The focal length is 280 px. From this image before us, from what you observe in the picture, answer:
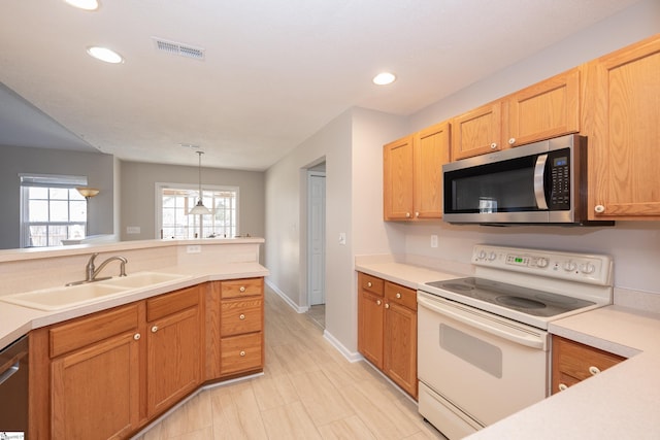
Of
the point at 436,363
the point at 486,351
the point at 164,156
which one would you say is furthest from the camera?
the point at 164,156

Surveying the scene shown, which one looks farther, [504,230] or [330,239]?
[330,239]

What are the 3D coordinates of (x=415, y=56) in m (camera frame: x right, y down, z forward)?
(0.57, -1.09, 1.87)

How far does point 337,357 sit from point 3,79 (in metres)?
3.58

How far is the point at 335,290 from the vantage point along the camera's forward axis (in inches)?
117

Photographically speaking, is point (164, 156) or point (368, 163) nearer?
point (368, 163)

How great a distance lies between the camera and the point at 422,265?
2664 mm

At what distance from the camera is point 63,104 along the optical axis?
8.61ft

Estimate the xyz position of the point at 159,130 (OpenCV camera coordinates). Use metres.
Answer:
(-2.07, -1.09, 3.41)

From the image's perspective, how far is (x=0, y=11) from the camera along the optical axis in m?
1.45

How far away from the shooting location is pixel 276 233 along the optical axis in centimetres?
528

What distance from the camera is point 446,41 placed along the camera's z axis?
1.72m

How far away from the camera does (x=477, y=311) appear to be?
59.3 inches

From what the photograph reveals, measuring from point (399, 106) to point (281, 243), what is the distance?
318cm

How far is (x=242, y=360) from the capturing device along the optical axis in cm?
232

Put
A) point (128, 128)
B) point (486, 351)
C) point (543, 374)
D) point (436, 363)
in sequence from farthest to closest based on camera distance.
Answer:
1. point (128, 128)
2. point (436, 363)
3. point (486, 351)
4. point (543, 374)

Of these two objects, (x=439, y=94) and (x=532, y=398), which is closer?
(x=532, y=398)

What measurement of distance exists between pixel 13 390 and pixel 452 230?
2737 mm

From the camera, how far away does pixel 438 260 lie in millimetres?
2521

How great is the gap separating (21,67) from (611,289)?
394cm

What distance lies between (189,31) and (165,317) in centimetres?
177

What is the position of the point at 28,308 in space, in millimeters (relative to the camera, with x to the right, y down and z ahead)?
(-1477, 434, 1376)

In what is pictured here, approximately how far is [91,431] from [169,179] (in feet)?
16.0
